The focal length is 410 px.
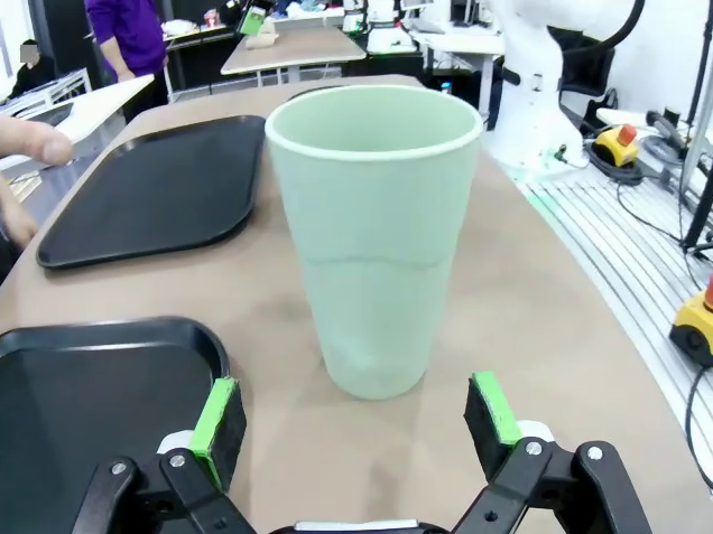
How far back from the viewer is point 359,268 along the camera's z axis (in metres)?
0.159

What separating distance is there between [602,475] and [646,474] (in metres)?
0.166

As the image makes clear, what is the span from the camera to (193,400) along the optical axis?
0.229 m

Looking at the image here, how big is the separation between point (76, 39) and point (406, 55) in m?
3.939

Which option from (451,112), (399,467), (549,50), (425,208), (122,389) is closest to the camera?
(425,208)

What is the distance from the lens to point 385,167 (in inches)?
4.97

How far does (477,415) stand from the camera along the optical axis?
12.0 centimetres

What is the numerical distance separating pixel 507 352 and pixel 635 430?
0.104 meters

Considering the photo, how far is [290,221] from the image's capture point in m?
0.167

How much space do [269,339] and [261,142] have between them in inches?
12.61

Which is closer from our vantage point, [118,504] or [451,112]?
[118,504]

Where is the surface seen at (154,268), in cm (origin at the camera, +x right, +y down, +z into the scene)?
(-18.3, 0.1, 33.7)

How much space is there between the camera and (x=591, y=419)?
20.9 cm

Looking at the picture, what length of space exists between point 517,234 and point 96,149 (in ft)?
3.809

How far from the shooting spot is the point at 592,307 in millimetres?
280

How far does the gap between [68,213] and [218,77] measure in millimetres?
3781

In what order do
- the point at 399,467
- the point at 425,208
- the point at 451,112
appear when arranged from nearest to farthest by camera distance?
the point at 425,208 < the point at 451,112 < the point at 399,467

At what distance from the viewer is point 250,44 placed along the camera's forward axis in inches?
71.18

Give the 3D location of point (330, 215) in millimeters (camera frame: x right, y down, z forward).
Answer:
(-9, -18, 144)

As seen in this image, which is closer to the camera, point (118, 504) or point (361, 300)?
point (118, 504)

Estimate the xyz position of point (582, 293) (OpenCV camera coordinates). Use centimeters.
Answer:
(18.2, 2.1, 29.2)

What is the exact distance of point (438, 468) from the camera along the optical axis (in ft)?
0.644
